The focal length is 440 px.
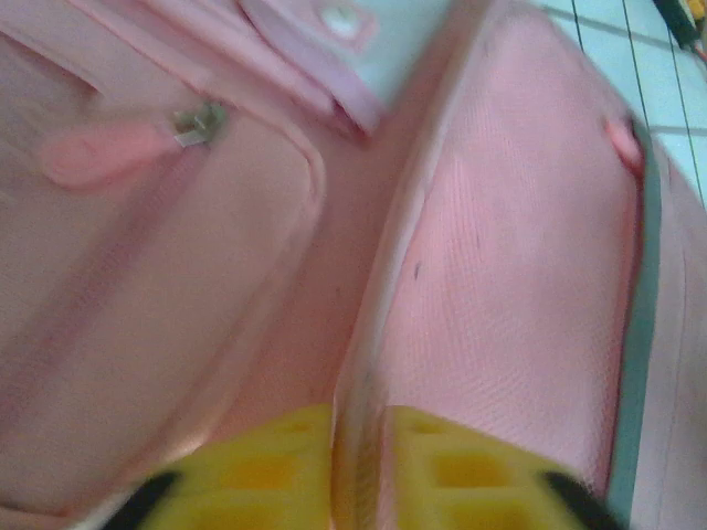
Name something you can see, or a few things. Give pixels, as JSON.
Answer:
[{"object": "bag", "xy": [365, 364]}]

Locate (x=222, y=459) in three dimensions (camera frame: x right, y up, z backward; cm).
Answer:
(-2.0, -3.0, -6.8)

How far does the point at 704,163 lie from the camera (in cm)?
51.7

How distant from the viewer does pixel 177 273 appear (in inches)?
4.47

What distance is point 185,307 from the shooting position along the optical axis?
0.113 m

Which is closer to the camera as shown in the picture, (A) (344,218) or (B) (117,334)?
(B) (117,334)

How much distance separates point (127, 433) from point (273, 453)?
55mm

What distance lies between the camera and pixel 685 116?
50.3 cm

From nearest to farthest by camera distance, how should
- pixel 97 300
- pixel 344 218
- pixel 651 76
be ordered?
pixel 97 300, pixel 344 218, pixel 651 76

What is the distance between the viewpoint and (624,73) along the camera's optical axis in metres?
0.436

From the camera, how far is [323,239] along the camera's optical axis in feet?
0.416

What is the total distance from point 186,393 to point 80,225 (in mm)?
49

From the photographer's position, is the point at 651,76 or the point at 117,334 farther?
the point at 651,76

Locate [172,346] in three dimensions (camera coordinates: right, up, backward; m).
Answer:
(-0.045, -0.020, -0.110)

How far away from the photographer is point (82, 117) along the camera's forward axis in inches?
4.42

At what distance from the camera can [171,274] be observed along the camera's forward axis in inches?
4.45

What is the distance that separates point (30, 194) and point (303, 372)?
8.0 centimetres

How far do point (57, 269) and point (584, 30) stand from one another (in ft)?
1.550
